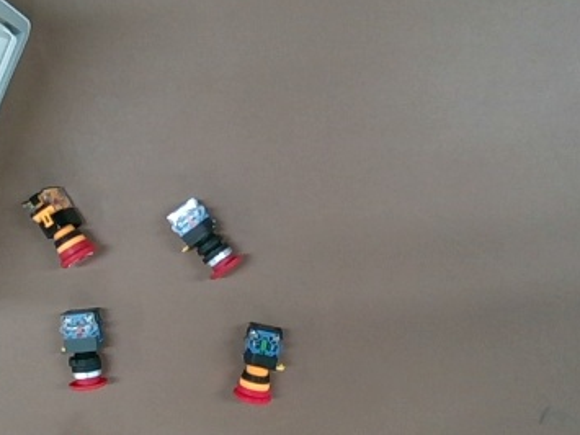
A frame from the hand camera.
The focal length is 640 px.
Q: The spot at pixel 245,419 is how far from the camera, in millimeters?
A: 648 mm
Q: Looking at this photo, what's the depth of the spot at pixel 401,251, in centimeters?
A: 65.2 cm
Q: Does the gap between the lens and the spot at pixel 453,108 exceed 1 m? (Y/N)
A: N
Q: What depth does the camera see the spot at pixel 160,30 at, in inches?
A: 24.3 in
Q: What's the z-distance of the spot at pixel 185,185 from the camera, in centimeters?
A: 62.8 cm
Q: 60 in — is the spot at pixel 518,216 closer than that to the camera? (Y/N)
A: Y
